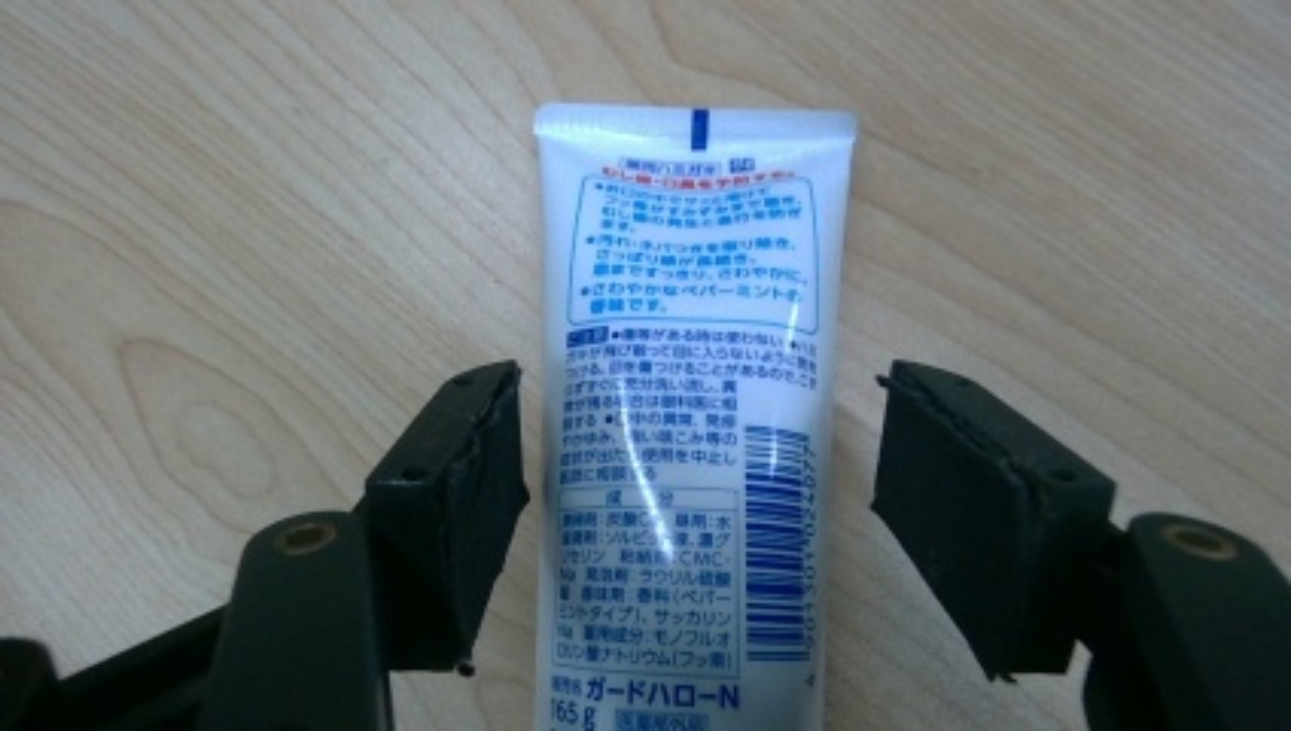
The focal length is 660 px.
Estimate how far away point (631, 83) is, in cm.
13.8
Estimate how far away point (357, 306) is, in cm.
13.1
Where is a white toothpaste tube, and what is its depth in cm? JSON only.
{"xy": [692, 193], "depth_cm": 12.2}
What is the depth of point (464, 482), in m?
0.07
